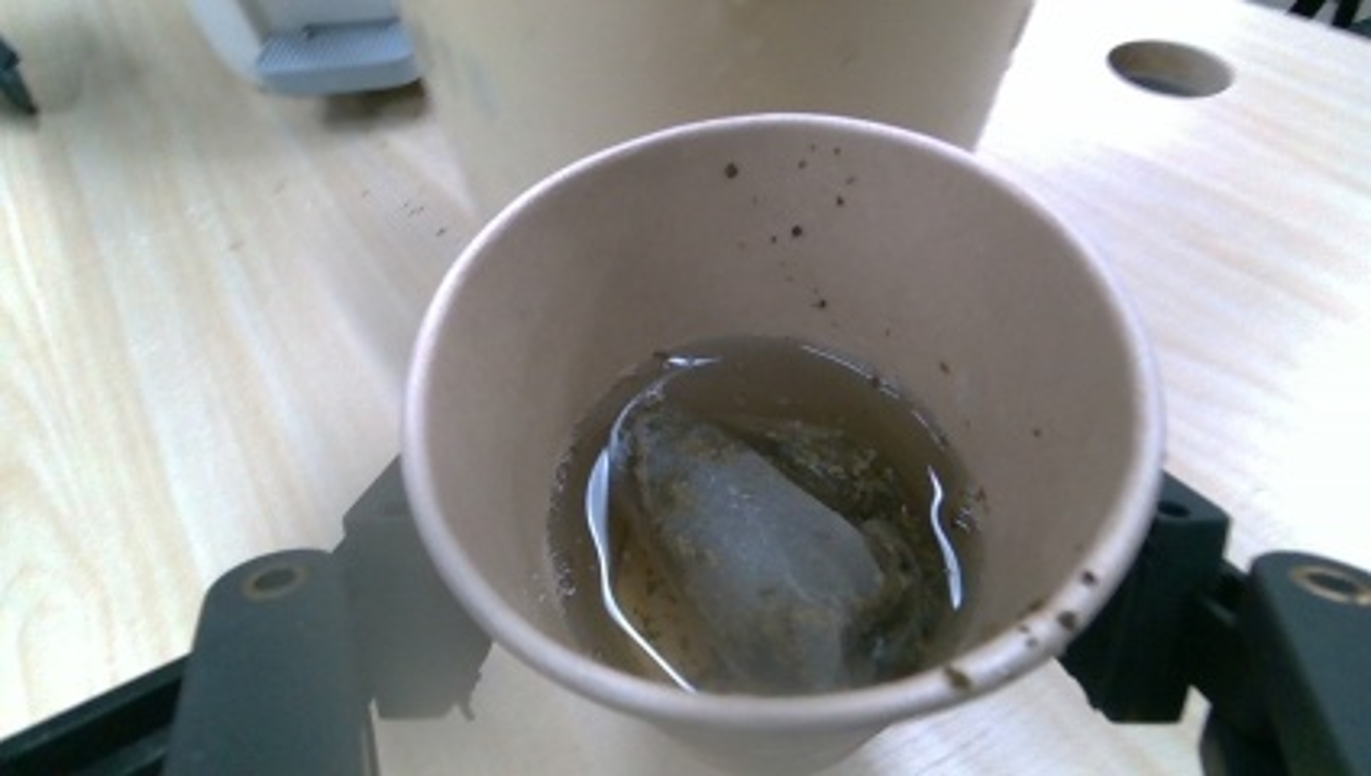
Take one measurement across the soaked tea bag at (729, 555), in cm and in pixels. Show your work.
Actual size ≈ 2.2 cm
Endpoints: (676, 590), (817, 498)
Apparent size = sqrt((817 - 676)^2 + (590 - 498)^2) = 168 px
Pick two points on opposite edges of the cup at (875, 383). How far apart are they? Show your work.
Actual size ≈ 7.0 cm
Endpoints: (446, 581), (1107, 277)
Apparent size = sqrt((1107 - 446)^2 + (581 - 277)^2) = 728 px
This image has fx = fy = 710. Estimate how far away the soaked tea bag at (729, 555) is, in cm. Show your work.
Depth = focal length * actual size / apparent size = 710 * 2.2 / 168 = 9.3 cm
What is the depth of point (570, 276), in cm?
9.2
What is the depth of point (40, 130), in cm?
31.7
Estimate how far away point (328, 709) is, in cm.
5.1
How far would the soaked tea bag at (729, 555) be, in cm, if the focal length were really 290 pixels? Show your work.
Depth = focal length * actual size / apparent size = 290 * 2.2 / 168 = 3.8 cm
